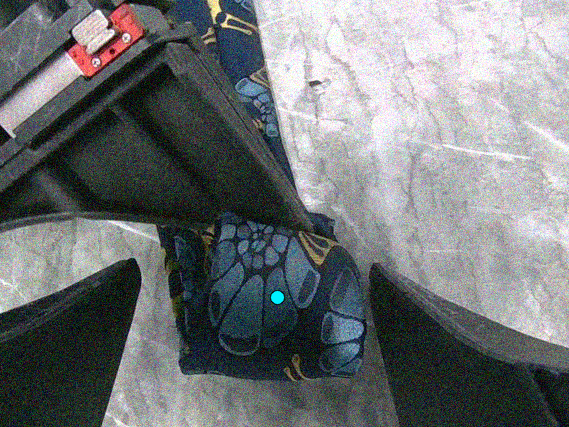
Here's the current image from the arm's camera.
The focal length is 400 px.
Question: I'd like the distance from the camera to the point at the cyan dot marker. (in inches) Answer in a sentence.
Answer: It's about 4.9 in away.

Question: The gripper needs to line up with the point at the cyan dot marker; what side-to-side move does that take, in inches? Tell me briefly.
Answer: 0.3 in to the right, roughly.

